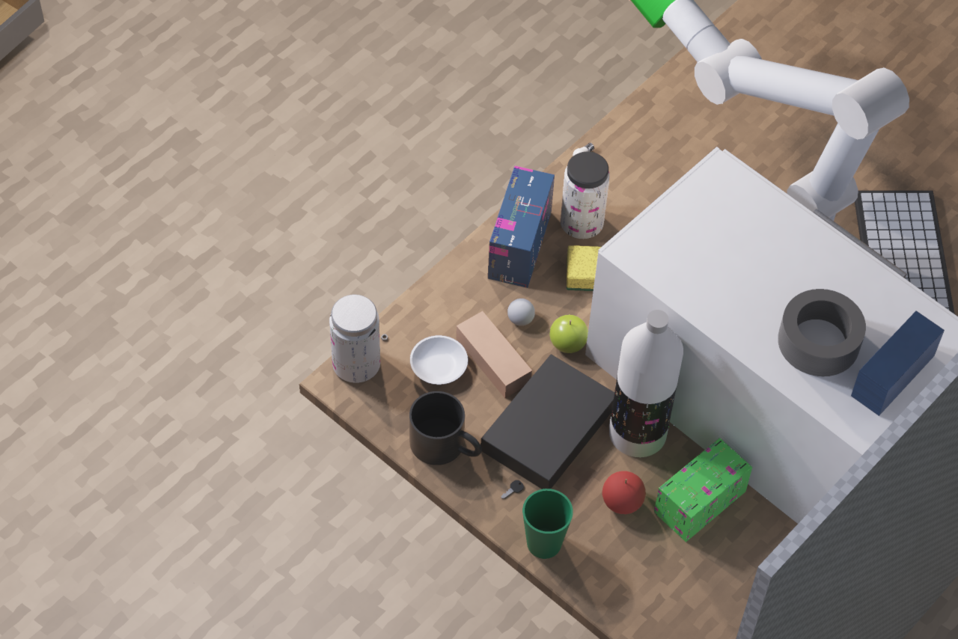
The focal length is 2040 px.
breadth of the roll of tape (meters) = 0.11
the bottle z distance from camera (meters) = 2.91
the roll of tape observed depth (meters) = 2.87
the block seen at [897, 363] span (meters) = 0.15
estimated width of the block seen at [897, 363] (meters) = 0.06
